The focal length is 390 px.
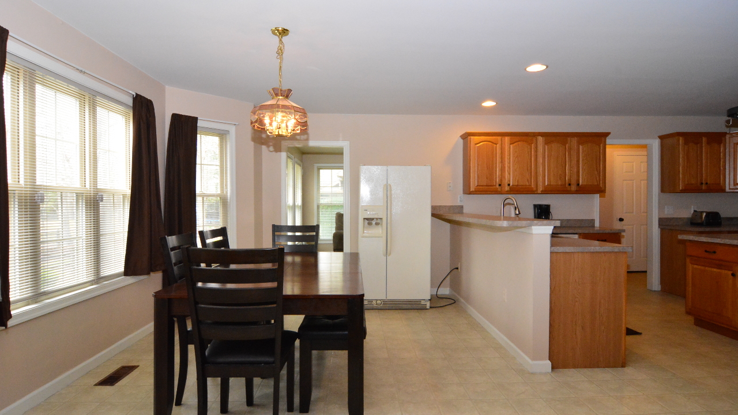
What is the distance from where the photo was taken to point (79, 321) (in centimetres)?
270

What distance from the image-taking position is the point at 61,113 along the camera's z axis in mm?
2590

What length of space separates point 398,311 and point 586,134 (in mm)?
3105

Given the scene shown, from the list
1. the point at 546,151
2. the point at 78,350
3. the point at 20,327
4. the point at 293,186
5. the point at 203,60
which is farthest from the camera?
the point at 293,186

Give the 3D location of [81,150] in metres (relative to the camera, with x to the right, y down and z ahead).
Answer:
(-2.04, -0.41, 2.78)

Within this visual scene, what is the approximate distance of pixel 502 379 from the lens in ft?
8.64

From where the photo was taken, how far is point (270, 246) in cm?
498

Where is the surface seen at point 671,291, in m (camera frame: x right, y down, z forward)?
(3.86, 1.07, 5.02)

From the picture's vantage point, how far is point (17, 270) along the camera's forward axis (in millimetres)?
2230

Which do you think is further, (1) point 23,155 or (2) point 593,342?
(2) point 593,342

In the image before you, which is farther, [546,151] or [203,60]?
[546,151]

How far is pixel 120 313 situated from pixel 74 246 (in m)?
0.73

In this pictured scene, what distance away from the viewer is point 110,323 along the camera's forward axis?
3037 mm

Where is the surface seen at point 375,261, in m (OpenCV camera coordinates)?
(0.07, 0.61, 4.44)

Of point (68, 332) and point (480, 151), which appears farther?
point (480, 151)

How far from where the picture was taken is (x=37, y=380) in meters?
2.32

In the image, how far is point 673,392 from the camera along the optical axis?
2449 mm

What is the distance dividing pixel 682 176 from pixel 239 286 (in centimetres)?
546

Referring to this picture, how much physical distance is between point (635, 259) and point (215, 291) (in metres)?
7.01

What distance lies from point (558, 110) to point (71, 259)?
5094 mm

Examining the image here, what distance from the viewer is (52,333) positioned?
2.45 meters

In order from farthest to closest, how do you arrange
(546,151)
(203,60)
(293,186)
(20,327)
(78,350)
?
(293,186) > (546,151) > (203,60) > (78,350) > (20,327)

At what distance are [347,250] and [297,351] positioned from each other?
77.1 inches
